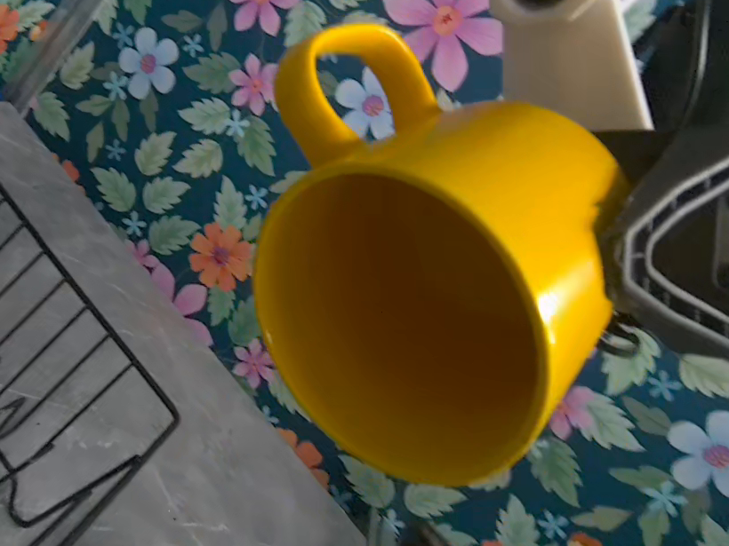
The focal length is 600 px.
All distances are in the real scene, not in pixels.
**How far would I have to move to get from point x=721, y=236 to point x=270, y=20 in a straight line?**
Approximately 626 millimetres

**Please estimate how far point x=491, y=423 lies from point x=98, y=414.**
Approximately 427 millimetres

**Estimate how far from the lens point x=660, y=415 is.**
Approximately 786 millimetres

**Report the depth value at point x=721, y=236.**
Approximately 216 millimetres

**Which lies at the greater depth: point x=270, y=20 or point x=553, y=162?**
Point x=270, y=20

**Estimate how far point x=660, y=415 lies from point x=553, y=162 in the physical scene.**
Approximately 681 millimetres

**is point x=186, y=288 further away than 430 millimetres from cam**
Yes

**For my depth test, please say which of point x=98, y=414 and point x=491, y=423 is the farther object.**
Point x=98, y=414

